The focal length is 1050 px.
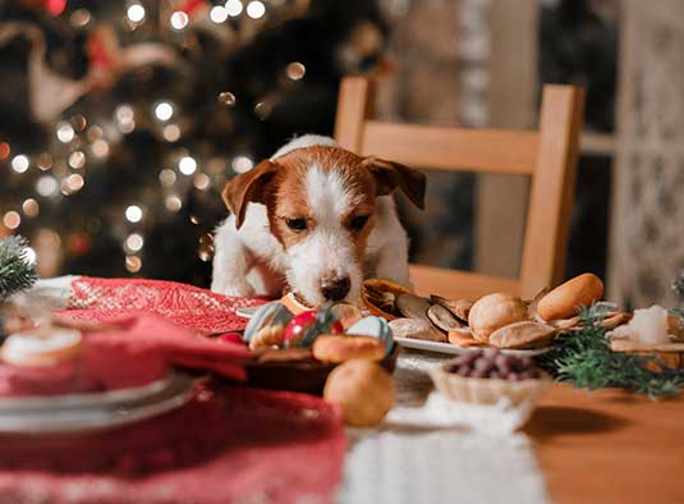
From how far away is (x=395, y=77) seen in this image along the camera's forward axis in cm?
342

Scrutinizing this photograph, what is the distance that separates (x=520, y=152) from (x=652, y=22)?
180cm

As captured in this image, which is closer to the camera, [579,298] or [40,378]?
[40,378]

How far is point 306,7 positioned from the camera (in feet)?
9.42

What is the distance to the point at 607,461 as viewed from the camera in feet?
2.50

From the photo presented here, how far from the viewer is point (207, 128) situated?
2891mm

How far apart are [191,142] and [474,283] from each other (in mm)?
1420

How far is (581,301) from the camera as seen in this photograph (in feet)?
3.61

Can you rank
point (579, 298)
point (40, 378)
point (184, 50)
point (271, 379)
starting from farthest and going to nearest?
point (184, 50) > point (579, 298) > point (271, 379) > point (40, 378)

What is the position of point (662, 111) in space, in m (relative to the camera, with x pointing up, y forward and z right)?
(0.44, 3.29, 1.01)

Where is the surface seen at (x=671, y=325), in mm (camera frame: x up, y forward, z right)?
(-83, 1185, 371)

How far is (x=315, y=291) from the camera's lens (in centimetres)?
135

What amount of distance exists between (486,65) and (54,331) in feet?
9.04

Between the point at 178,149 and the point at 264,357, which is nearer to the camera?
the point at 264,357

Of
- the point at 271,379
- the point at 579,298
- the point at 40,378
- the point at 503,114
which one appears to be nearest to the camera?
the point at 40,378

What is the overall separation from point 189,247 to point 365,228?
1.47 metres

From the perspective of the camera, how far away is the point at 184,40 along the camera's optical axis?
2.89 metres

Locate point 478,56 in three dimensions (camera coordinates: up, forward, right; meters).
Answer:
(0.64, 3.41, 0.45)

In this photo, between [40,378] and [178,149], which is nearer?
[40,378]

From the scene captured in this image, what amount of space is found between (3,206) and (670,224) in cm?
205

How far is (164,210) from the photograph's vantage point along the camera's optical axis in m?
2.88

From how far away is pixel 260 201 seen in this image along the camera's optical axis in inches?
56.9

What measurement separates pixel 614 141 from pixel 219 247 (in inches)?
82.6
